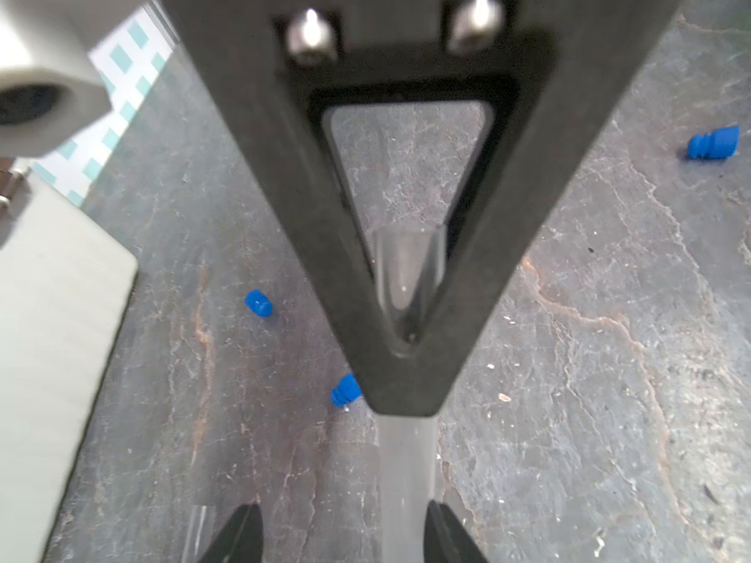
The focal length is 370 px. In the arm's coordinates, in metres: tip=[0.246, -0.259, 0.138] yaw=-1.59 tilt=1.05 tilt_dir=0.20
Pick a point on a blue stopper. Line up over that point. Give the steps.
Blue stopper: at (711, 146)
Where the gripper would land: (425, 541)
Offset right in the image ≈ 0.202 m
Offset up in the image ≈ 0.198 m
Image right, in the arm's axes = (cos(yaw), sin(yaw)) = (cos(-1.59), sin(-1.59)) = (-0.019, -1.000)
Image up, in the arm's axes = (-sin(yaw), cos(yaw)) = (1.000, -0.019)
Move = offset right * image right + offset up * image up = 0.202 * (-0.019, -1.000) + 0.198 * (1.000, -0.019) = (0.194, -0.206) m
New position = tip + move = (0.246, -0.259) + (0.194, -0.206) = (0.440, -0.465) m
Distance to move = sqrt(0.194^2 + (-0.206)^2) = 0.283 m
Lined up already (within 0.02 m)? 0.283 >= 0.02, so no
